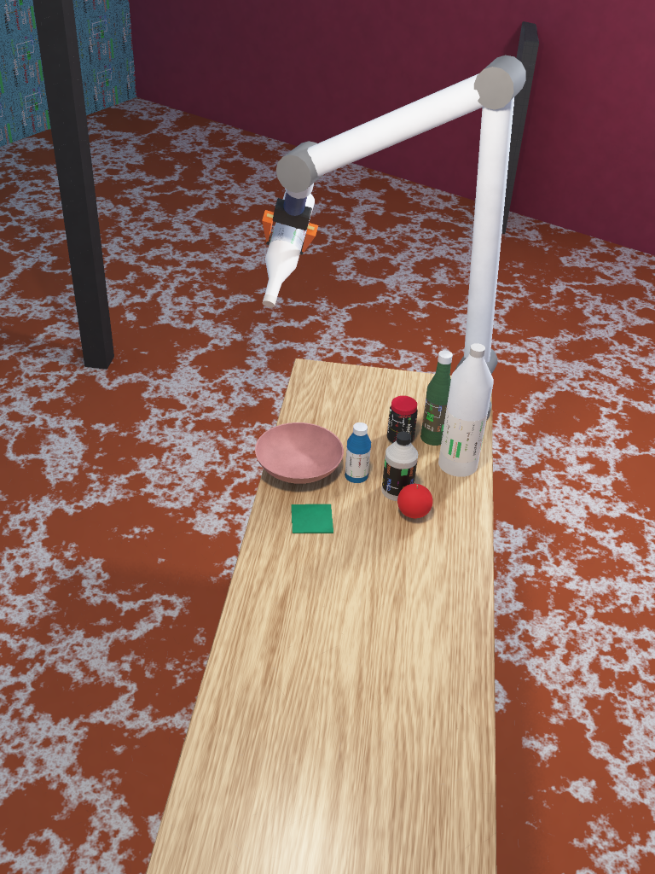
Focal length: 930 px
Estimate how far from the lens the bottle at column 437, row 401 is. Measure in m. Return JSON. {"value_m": 2.07}
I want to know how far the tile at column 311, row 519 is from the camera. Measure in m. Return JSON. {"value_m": 1.93}
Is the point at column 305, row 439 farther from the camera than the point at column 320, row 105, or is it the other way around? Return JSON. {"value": "point at column 320, row 105"}
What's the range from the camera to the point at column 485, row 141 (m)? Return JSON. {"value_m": 1.83}
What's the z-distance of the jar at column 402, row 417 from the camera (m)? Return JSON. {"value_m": 2.08}
